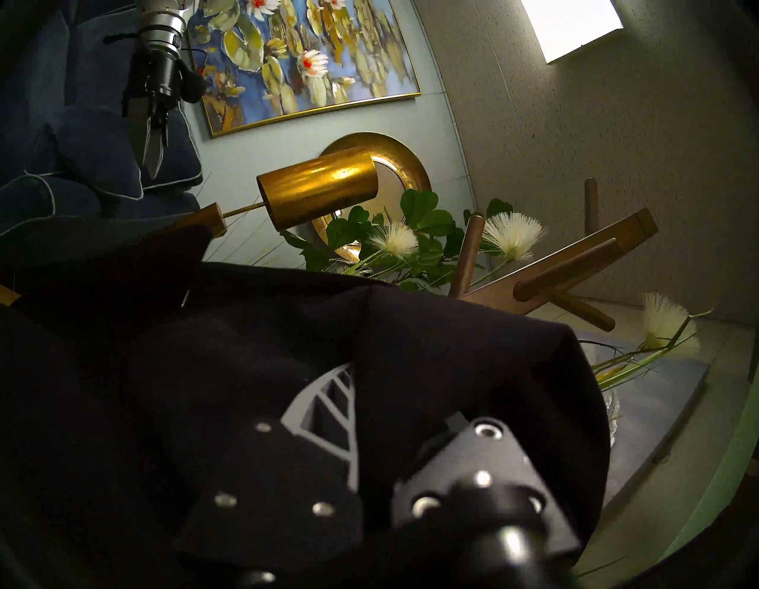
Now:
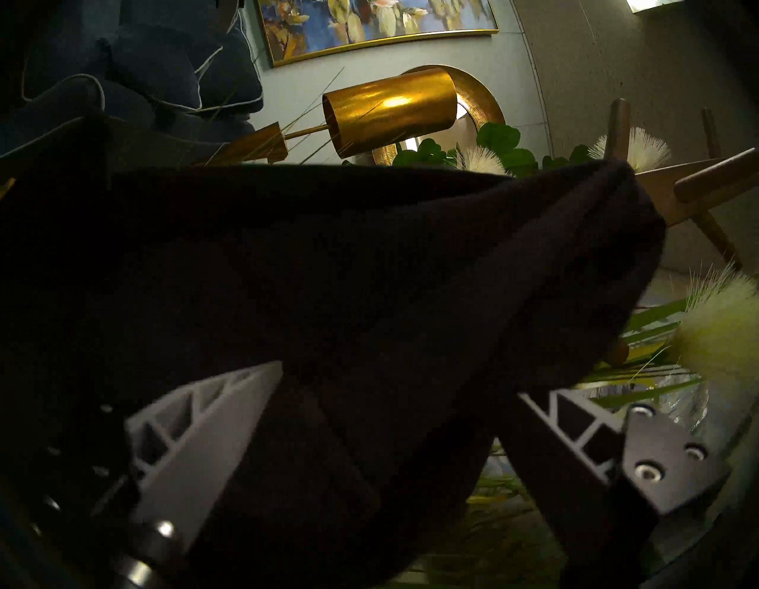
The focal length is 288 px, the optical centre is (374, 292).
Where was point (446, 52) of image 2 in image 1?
[373, 119]
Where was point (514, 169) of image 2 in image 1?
[433, 229]
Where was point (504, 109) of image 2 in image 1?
[427, 168]
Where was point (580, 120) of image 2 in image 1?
[497, 172]
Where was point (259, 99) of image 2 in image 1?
[198, 175]
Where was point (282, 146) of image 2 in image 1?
[221, 224]
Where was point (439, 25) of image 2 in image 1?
[366, 93]
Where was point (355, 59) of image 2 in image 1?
[290, 128]
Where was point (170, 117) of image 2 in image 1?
[116, 202]
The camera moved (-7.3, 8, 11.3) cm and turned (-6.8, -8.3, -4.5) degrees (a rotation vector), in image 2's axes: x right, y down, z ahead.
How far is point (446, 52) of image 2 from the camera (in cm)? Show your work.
In image 1: (373, 119)
Lens distortion: too large to triangulate
Depth by eye ≈ 135.4 cm
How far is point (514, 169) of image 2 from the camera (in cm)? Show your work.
In image 1: (433, 229)
Lens distortion: too large to triangulate
Depth by eye ≈ 109.6 cm
